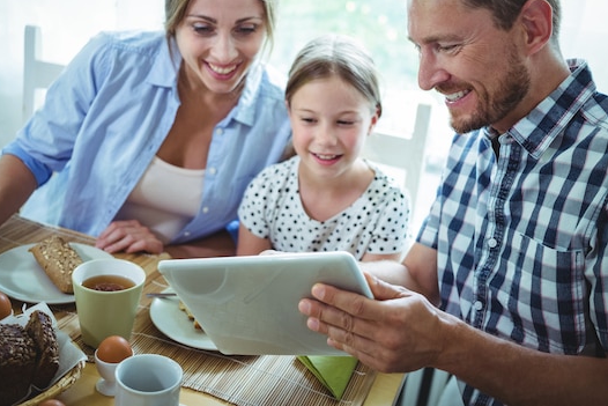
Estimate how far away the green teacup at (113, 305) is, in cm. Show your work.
Edges: (97, 258), (97, 348)
Physical size ≈ 14.1 cm
Apparent size = 348 - 258 = 90 px
Focal length ≈ 680 px
Distance = focal length * physical size / apparent size = 680 * 14.1 / 90 = 106.5 cm
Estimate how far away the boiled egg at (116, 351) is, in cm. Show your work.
Edges: (95, 352), (133, 352)
Physical size ≈ 5.6 cm
Apparent size = 133 - 95 = 38 px
Distance = focal length * physical size / apparent size = 680 * 5.6 / 38 = 100.2 cm
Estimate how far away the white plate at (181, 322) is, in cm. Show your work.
Edges: (152, 300), (218, 350)
Physical size ≈ 14.3 cm
Apparent size = sqrt((218 - 152)^2 + (350 - 300)^2) = 83 px
Distance = focal length * physical size / apparent size = 680 * 14.3 / 83 = 117.2 cm
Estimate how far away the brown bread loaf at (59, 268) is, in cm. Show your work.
Edges: (36, 243), (73, 293)
Physical size ≈ 11.8 cm
Apparent size = sqrt((73 - 36)^2 + (293 - 243)^2) = 62 px
Distance = focal length * physical size / apparent size = 680 * 11.8 / 62 = 129.4 cm
